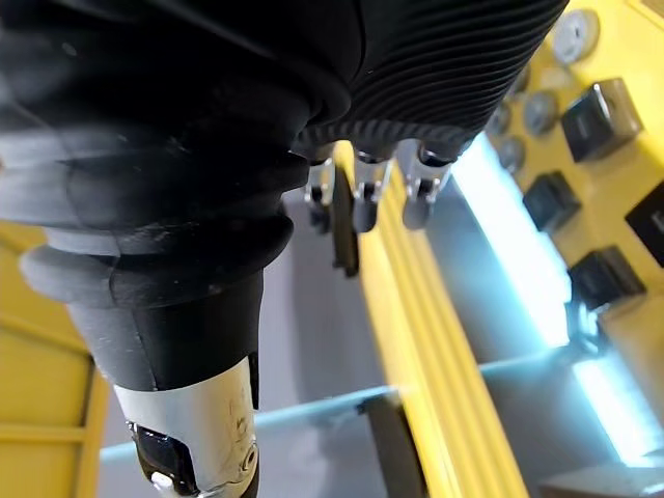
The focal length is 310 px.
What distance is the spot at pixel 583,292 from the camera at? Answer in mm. 616
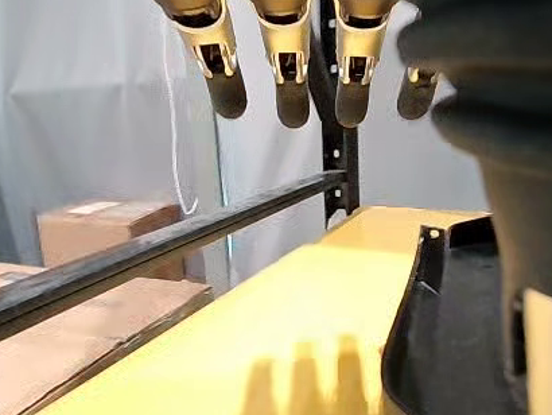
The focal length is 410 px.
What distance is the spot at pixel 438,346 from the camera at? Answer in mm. 217
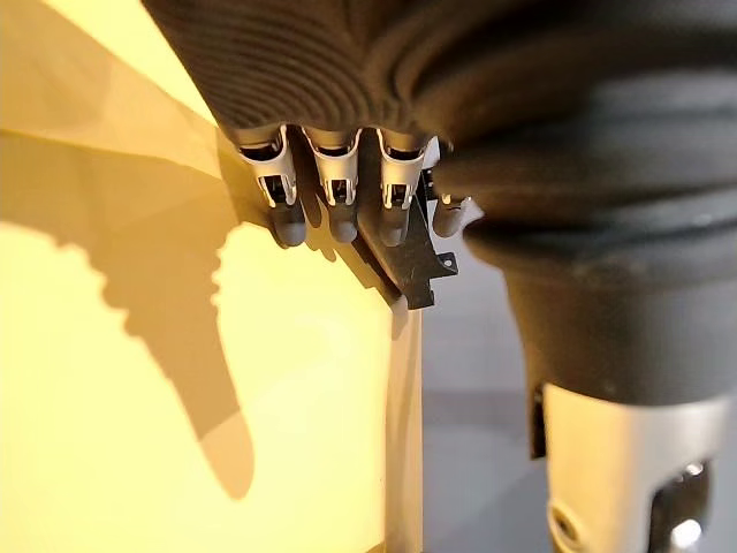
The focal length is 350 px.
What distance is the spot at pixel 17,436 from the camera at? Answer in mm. 61
